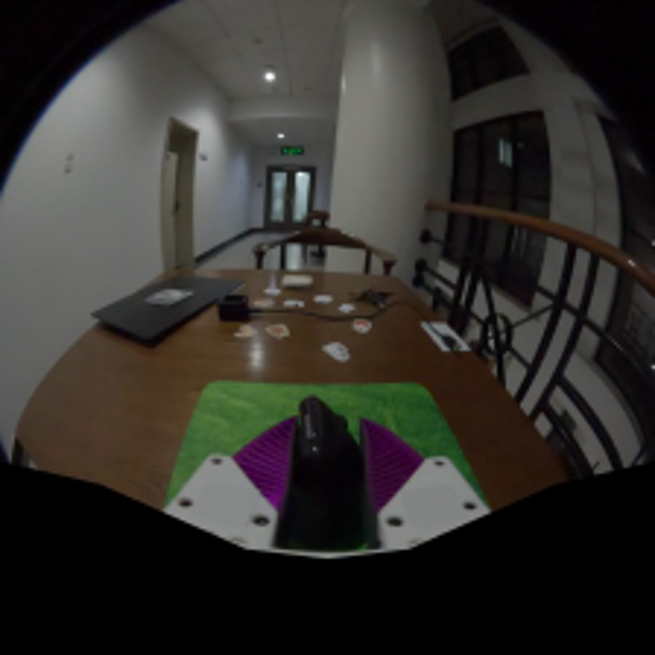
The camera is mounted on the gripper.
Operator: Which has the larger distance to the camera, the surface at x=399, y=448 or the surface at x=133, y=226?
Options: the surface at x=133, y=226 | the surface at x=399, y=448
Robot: the surface at x=133, y=226
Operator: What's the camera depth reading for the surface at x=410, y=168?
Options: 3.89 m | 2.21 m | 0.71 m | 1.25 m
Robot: 1.25 m
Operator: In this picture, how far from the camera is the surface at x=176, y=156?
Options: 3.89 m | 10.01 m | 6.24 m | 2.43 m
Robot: 2.43 m
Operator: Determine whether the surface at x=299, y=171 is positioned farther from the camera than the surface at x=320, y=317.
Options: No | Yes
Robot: Yes
